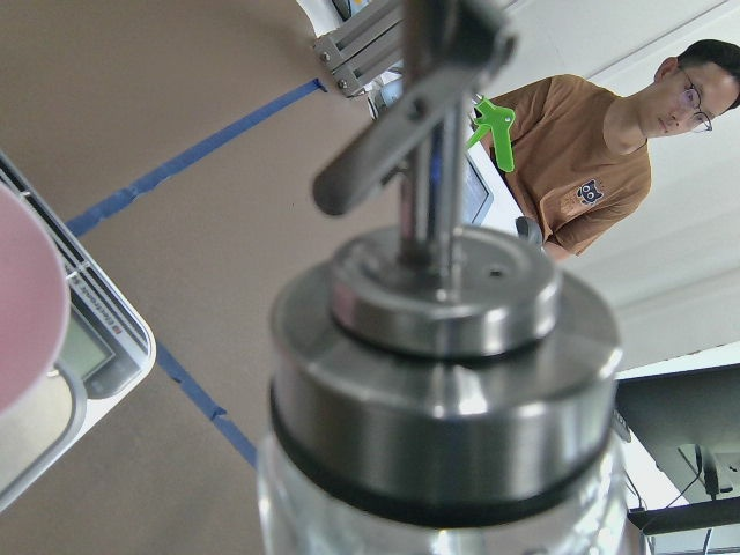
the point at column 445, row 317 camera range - 0.168 meters
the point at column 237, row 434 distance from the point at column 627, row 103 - 1.449 meters
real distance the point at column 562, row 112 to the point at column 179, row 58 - 1.255 meters
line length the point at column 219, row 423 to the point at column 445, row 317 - 0.196 meters
